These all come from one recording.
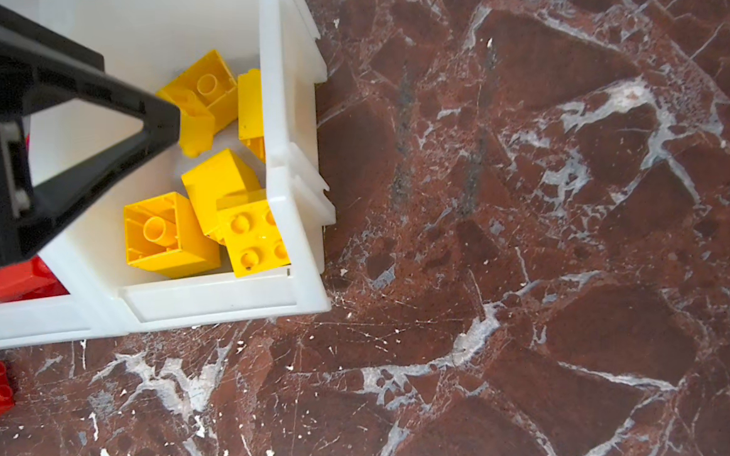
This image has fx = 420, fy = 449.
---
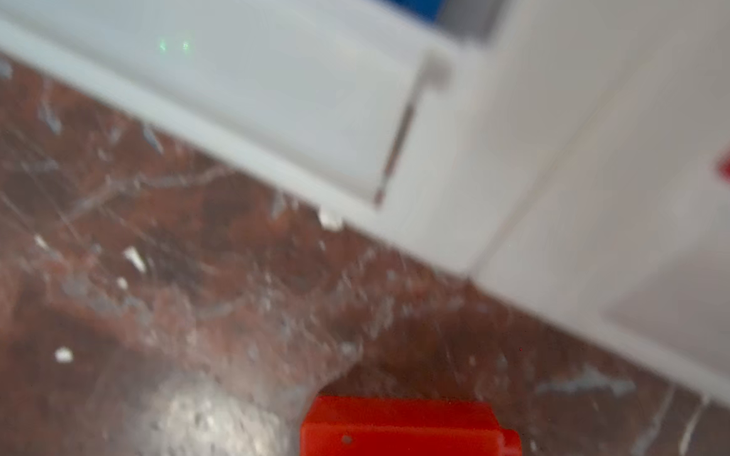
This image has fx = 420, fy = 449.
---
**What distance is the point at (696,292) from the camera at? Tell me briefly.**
I'd estimate 4.7 centimeters.

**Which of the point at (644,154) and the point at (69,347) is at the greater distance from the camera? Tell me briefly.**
The more distant is the point at (69,347).

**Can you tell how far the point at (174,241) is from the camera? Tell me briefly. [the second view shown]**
Around 9.4 centimeters.

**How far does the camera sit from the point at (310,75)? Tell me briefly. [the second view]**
5.1 centimeters.

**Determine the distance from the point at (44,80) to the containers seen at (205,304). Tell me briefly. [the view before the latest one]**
It's about 11.9 centimeters.

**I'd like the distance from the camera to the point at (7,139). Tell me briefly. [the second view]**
The camera is 9.7 centimeters from the point at (7,139).

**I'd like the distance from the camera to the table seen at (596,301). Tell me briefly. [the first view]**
The camera is 21.7 centimeters from the table seen at (596,301).

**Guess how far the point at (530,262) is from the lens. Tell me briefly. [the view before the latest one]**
Close to 23.1 centimeters.

